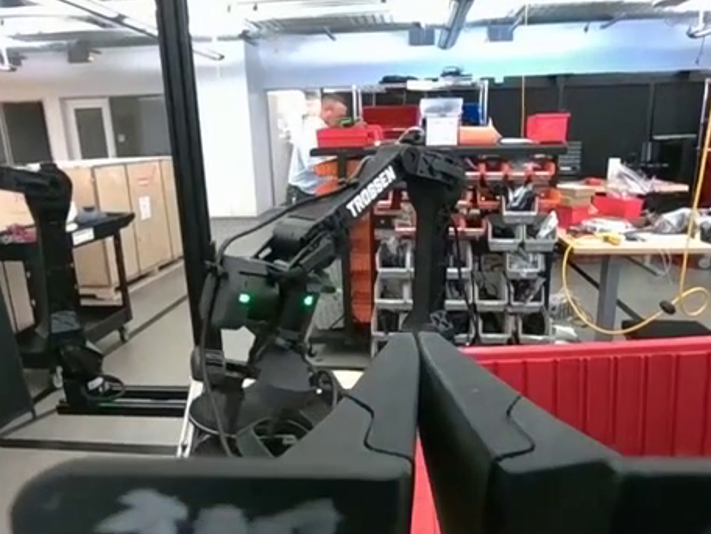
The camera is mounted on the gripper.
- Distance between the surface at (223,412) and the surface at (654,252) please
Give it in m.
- Around 2.10 meters.
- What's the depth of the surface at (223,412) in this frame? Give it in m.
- About 0.64 meters.
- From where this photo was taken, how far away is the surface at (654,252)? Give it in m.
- It's roughly 2.14 meters from the lens.
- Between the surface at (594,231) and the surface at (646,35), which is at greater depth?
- The farther one is the surface at (646,35).
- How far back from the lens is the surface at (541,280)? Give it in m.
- It's roughly 2.32 meters from the lens.
